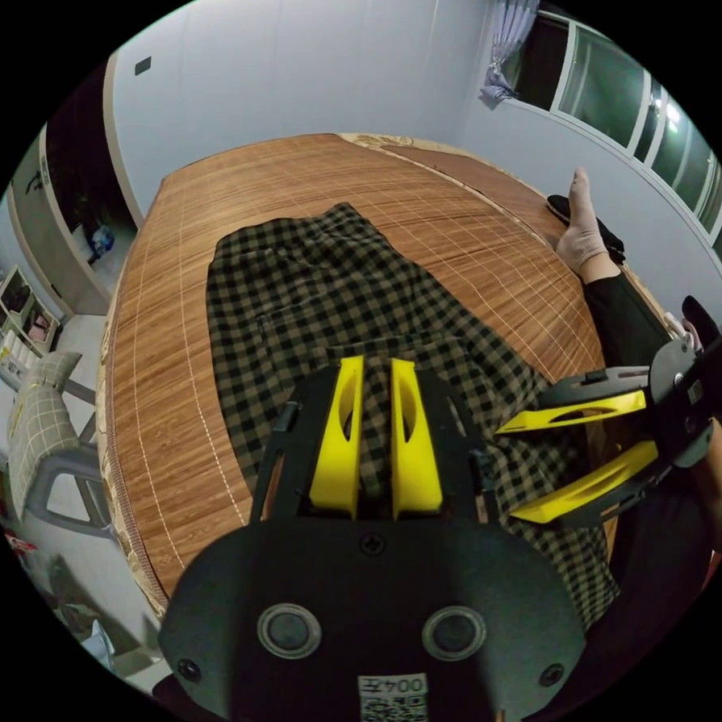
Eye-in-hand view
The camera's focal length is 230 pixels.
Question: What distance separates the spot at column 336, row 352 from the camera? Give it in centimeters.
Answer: 18.6

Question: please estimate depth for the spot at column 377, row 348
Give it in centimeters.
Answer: 19.3

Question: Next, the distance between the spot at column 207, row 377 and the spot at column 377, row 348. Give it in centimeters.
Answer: 16.3

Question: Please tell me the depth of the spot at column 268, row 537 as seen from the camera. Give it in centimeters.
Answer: 4.5

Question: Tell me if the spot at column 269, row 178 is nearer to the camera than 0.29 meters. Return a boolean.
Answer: False

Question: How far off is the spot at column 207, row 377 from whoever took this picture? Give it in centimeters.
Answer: 18.9

